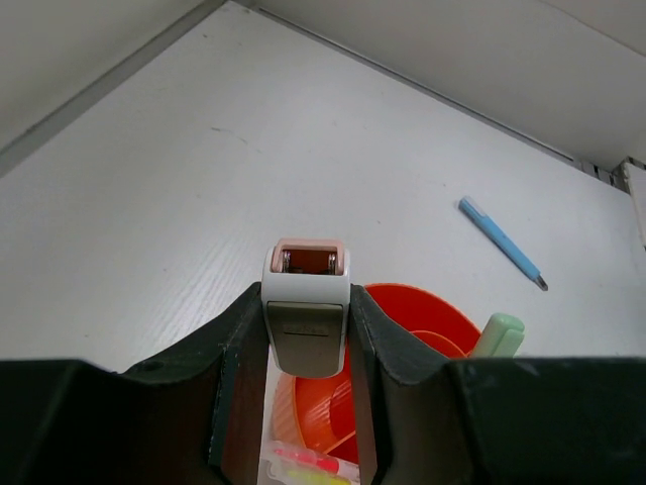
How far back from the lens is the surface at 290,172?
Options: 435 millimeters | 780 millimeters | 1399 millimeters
435 millimeters
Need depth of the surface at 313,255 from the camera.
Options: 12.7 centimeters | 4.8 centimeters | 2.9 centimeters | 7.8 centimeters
12.7 centimeters
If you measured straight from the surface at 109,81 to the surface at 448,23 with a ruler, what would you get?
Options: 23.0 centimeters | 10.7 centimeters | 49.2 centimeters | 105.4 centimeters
49.2 centimeters
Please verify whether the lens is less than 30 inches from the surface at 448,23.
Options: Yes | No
Yes
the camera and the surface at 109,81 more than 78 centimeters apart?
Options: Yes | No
No
